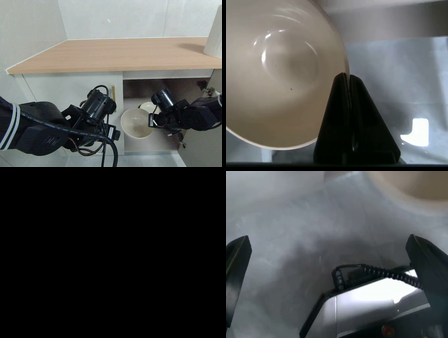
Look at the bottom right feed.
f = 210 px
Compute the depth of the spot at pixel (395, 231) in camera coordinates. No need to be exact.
about 0.73 metres
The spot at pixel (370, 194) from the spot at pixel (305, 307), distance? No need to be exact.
about 0.44 metres
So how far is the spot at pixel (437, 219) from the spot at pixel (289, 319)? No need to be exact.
about 0.61 metres
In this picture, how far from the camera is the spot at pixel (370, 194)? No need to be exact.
about 0.70 metres
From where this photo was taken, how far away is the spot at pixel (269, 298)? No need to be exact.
about 0.70 metres
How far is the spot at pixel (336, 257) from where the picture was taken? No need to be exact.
about 0.72 metres
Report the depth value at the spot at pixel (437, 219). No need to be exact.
about 0.75 metres
